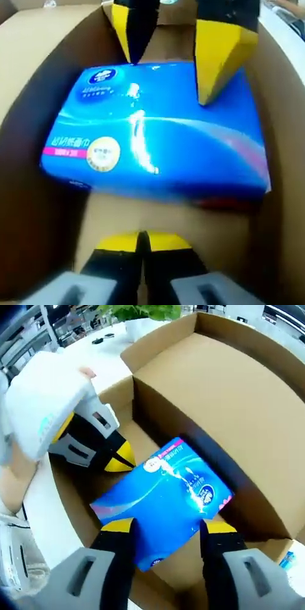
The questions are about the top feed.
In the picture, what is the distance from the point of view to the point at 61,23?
12.3 cm

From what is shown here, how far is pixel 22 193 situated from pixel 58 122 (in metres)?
0.053

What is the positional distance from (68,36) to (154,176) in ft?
0.437

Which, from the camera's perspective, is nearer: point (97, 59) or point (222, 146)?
point (222, 146)

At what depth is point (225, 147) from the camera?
0.273ft

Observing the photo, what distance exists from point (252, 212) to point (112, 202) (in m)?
0.108

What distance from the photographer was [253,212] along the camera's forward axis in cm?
10.8

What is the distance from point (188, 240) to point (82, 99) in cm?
12.3

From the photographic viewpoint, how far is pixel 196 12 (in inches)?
5.80

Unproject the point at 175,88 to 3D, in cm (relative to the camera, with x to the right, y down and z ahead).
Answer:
(1.4, -3.9, 10.5)

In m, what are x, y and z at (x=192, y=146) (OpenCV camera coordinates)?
(0.020, -0.003, 0.086)

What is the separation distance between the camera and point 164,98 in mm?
102

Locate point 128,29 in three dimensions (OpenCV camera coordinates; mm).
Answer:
(-14, -80, 97)

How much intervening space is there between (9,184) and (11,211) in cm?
1.7

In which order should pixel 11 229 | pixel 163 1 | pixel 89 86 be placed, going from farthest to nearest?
pixel 163 1
pixel 89 86
pixel 11 229

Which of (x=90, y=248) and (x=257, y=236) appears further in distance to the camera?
(x=90, y=248)

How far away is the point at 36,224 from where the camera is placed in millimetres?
96

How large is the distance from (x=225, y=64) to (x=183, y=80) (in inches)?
1.69

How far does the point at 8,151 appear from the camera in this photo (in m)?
0.077

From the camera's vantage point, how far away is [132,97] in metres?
0.105

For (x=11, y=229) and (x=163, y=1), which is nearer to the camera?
(x=11, y=229)

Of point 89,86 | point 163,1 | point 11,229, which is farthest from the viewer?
point 163,1

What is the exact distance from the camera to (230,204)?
10.3cm
